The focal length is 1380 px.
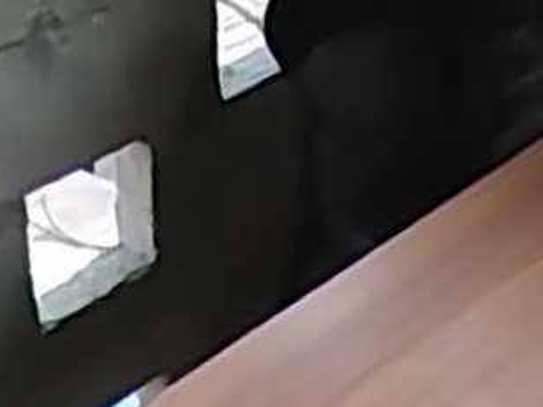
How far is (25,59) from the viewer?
1.65 metres

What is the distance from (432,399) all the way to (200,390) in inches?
7.73

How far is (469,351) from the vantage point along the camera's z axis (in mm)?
1202

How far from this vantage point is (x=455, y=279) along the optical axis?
1.31 m

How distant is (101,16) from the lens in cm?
168.3

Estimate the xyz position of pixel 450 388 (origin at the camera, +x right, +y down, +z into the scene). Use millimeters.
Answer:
(152, 158, 1162)

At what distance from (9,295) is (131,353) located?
0.27m

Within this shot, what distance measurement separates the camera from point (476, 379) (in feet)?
3.84

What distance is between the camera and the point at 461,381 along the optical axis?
1170mm

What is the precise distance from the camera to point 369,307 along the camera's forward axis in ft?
4.17

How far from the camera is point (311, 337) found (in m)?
1.23

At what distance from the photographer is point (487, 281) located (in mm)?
1307

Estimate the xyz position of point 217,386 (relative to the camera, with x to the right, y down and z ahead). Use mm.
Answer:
(-46, 155, 1166)

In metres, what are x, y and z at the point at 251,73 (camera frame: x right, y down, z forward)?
(-0.030, -0.196, 2.106)
